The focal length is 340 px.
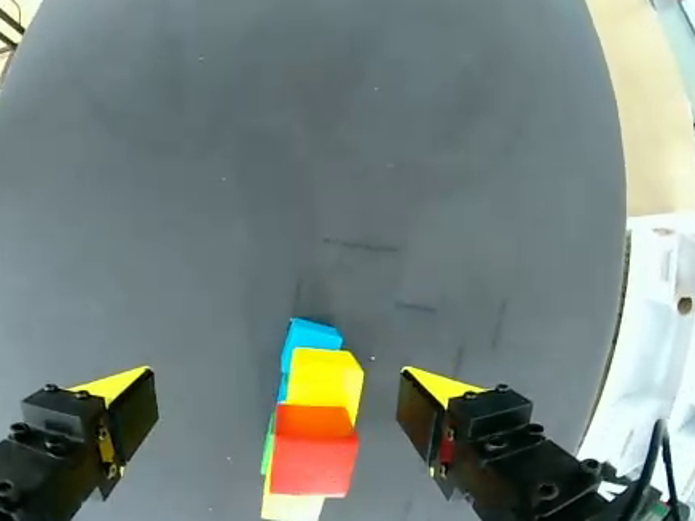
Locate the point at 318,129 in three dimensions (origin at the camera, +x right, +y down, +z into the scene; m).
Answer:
(-0.018, -0.090, 0.220)

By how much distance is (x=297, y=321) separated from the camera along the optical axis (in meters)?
0.213

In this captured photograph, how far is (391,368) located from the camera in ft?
0.764

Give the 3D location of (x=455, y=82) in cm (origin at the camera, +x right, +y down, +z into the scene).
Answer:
(9.3, -14.2, 23.7)

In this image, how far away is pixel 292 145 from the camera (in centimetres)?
21.7

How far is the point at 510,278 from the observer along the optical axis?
24.8 cm

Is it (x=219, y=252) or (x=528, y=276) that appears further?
(x=528, y=276)

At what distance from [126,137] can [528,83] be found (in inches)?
13.60

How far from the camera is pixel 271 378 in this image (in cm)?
21.8

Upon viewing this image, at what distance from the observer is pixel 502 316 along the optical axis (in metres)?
0.248

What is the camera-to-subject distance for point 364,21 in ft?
0.734

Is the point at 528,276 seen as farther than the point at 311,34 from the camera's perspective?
Yes

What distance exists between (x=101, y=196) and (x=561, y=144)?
39.2 cm

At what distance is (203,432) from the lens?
210 mm

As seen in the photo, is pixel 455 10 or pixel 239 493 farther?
pixel 455 10

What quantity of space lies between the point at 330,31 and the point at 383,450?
1.079 ft

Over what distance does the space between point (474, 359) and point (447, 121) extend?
0.597ft

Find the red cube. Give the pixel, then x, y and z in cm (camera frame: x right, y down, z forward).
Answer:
(314, 448), at (-0.9, 6.7, 10.6)
